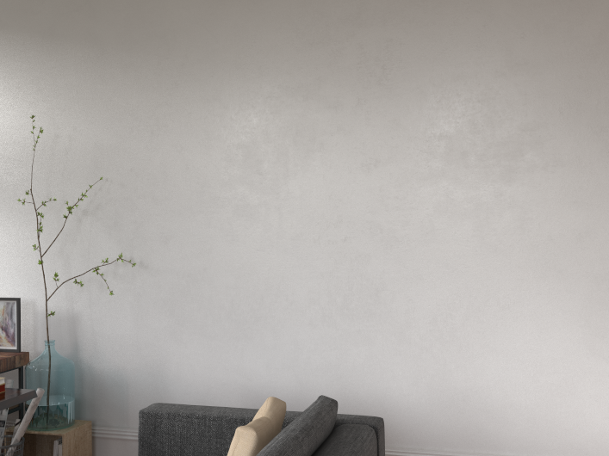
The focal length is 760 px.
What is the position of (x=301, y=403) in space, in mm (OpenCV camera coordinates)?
(-18, 1105, 4809)

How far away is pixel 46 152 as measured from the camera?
5.25m

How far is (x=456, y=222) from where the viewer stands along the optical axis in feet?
15.0

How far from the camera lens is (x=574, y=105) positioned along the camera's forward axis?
4.42 m

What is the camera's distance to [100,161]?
16.9 feet

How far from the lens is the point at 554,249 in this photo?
4.44 m

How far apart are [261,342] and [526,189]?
1865 mm

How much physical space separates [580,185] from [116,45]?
10.1ft

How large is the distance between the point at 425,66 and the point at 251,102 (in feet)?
3.66

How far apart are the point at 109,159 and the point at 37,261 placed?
899 mm

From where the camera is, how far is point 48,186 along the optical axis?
525 cm

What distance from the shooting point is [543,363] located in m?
4.46

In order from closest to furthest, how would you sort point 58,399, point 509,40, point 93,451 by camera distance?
point 509,40 < point 58,399 < point 93,451

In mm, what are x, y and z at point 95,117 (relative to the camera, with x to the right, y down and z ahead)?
(-1434, -759, 5161)

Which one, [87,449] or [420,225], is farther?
[87,449]

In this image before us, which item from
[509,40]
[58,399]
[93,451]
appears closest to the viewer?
[509,40]

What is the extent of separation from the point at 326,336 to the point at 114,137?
196cm

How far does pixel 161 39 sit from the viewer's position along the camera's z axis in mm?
5039

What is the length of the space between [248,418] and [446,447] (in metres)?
1.45

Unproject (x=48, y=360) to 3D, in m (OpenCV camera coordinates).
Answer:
(-1.65, 0.85, 4.85)

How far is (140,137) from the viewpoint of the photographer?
16.7ft

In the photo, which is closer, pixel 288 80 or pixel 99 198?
pixel 288 80

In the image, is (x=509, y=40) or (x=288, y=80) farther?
(x=288, y=80)
